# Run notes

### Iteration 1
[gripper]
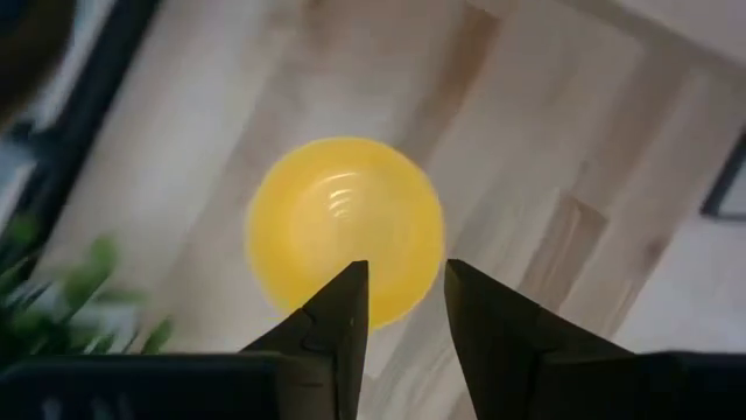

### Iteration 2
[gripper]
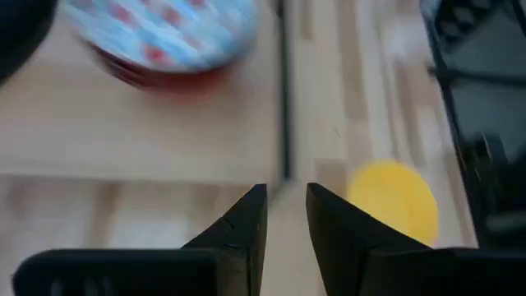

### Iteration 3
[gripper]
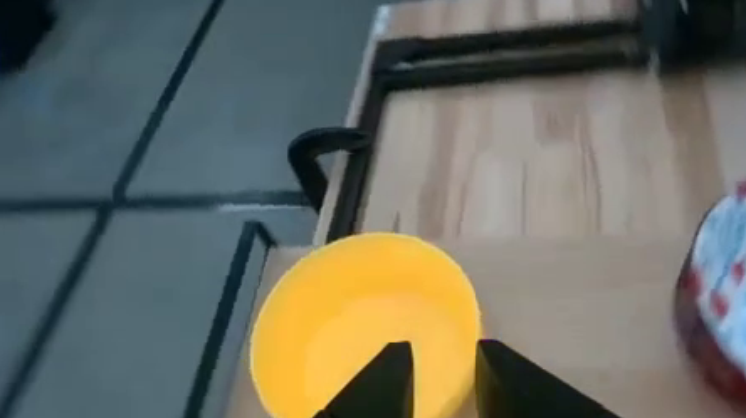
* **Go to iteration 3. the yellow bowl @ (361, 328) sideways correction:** 3.2 cm left.
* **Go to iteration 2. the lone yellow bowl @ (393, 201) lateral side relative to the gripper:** Right.
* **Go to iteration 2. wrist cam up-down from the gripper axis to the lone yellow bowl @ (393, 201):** 13.8 cm down.
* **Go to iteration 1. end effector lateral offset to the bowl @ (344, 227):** 3.2 cm left.
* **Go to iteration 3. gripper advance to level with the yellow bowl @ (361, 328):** 19.0 cm.
